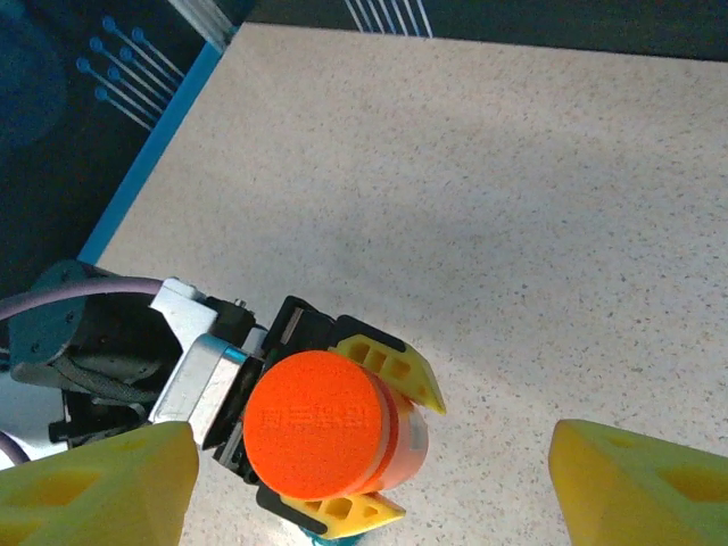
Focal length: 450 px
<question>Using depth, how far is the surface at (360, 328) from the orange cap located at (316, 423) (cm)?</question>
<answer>Roughly 9.0 cm.</answer>
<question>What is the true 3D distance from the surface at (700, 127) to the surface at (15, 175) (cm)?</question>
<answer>Roughly 83.5 cm.</answer>
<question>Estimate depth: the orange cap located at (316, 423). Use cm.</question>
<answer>Roughly 14.8 cm.</answer>
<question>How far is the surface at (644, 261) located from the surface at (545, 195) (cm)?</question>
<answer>Roughly 10.4 cm.</answer>
